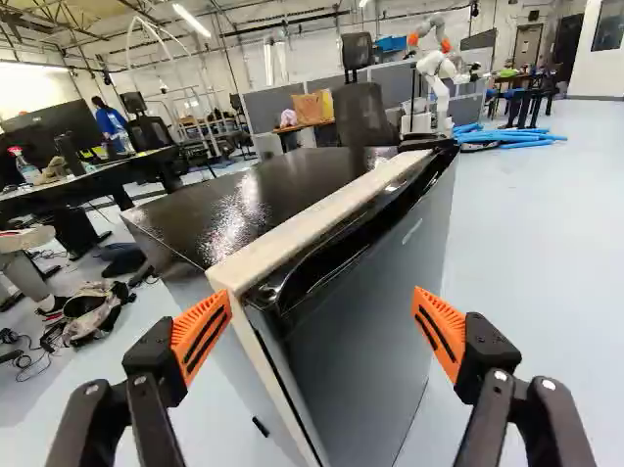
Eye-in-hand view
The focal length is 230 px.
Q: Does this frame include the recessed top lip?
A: Yes.
